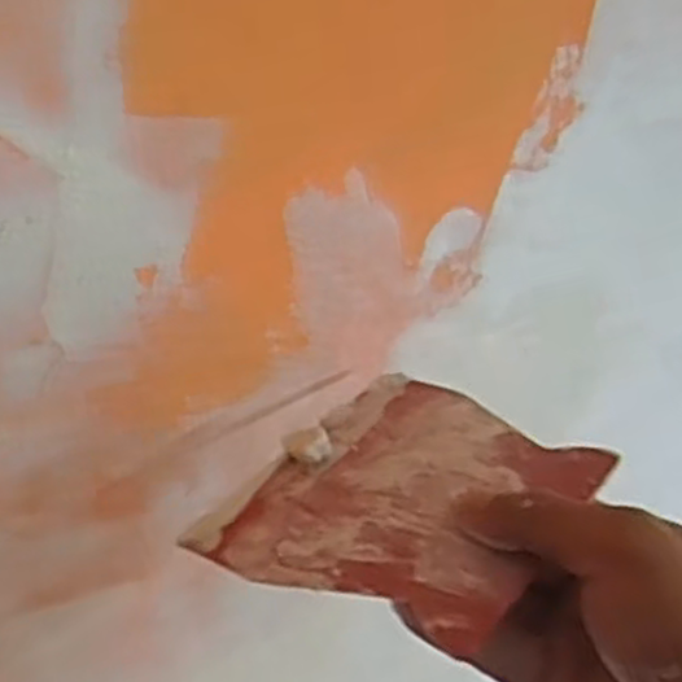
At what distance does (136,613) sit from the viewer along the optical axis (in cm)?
38.7

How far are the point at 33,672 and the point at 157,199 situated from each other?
7.46 inches

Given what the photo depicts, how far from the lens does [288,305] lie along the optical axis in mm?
367

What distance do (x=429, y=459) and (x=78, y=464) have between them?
0.12 metres

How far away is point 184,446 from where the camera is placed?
36.3cm

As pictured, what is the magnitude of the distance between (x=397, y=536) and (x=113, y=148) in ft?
0.50

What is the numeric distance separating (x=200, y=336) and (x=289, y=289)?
4.0cm

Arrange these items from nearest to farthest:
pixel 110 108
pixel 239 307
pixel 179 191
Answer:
pixel 110 108 < pixel 179 191 < pixel 239 307

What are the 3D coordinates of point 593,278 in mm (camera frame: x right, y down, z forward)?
(135, -34, 518)

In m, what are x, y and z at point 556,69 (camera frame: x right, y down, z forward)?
(0.094, -0.119, 0.416)

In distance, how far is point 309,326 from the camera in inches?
14.93

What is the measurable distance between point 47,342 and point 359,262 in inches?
5.23

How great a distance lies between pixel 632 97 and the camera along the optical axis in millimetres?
471

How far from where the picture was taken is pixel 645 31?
0.46 m

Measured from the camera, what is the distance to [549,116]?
0.42 m

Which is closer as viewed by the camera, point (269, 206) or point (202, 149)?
point (202, 149)

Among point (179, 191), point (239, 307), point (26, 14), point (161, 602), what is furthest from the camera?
point (161, 602)

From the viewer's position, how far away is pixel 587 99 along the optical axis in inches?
17.26

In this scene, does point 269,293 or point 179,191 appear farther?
point 269,293

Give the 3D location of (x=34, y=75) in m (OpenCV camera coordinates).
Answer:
(-0.086, -0.074, 0.262)

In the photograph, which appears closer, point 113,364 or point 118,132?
point 118,132

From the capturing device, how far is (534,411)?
521 mm

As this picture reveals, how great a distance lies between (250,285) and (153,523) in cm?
9.8
